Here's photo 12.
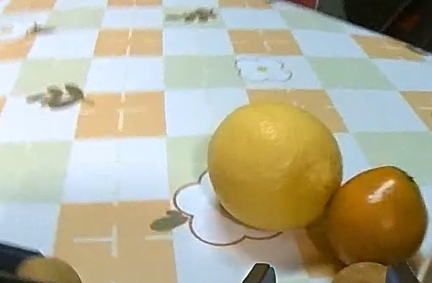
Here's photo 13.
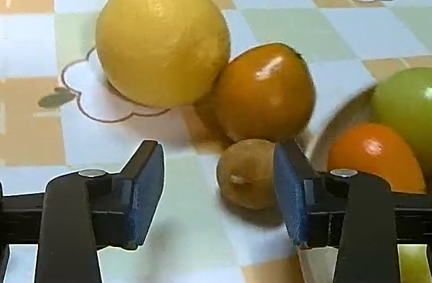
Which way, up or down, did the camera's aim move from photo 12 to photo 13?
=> Down.
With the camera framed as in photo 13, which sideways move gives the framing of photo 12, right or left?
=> Left.
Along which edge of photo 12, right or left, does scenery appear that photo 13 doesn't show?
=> Left.
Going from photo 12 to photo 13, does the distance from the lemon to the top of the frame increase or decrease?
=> Decrease.
